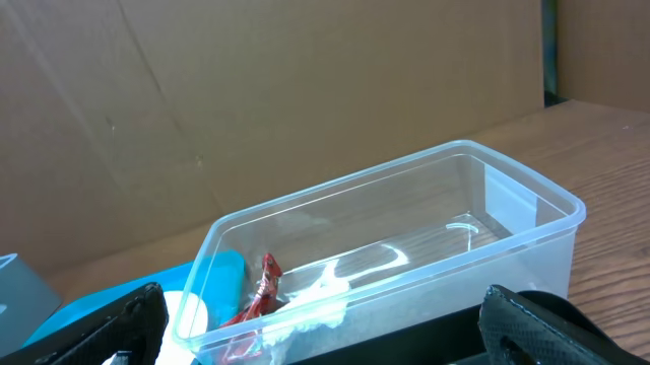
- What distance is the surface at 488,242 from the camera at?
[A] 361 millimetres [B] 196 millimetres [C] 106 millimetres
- A
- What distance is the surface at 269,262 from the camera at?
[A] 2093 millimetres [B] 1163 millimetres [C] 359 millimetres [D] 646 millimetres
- C
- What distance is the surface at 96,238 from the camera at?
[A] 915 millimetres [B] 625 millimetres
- B
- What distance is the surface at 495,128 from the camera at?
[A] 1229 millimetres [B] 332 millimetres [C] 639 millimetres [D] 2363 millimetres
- C
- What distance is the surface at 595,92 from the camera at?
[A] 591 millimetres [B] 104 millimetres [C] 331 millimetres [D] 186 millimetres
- A
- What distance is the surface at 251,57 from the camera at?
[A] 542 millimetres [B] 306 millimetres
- A
